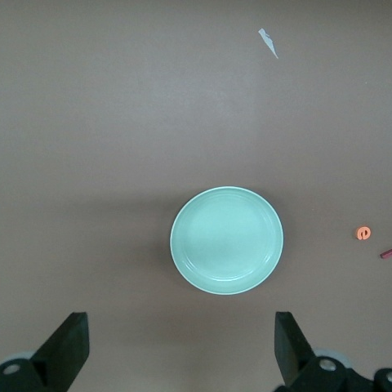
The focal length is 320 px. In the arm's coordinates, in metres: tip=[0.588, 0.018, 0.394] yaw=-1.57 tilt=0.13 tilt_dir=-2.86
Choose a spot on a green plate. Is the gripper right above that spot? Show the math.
Green plate: at (226, 240)
Where the gripper would land: (188, 187)
Offset right in the picture: about 0.066 m
Offset up in the picture: about -0.098 m
Picture right, in the arm's axes = (cos(yaw), sin(yaw)) = (cos(-1.57), sin(-1.57)) = (0.001, -1.000)
Picture up, in the arm's axes = (-sin(yaw), cos(yaw)) = (1.000, 0.001)
Move = offset right * picture right + offset up * picture up = 0.066 * (0.001, -1.000) + (-0.098) * (1.000, 0.001) = (-0.098, -0.066) m
New position = tip + move = (0.588, 0.018) + (-0.098, -0.066) = (0.490, -0.048) m
Length of the move = sqrt((-0.098)^2 + (-0.066)^2) = 0.118 m
Lined up (within 0.02 m)? 0.118 >= 0.02, so no
